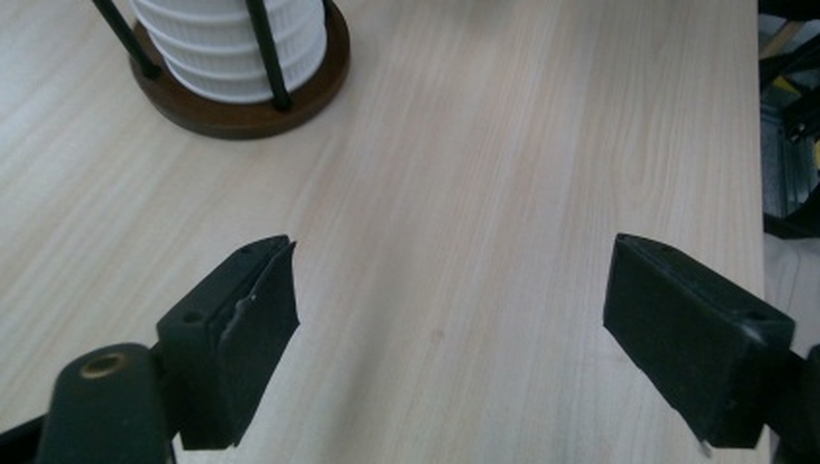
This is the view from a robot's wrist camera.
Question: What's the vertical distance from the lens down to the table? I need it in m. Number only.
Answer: 0.179

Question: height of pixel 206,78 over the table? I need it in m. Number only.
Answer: 0.026

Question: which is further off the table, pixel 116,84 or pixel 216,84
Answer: pixel 216,84

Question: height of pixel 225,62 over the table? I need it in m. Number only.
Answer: 0.037

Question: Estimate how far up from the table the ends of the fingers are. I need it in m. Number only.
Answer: 0.073

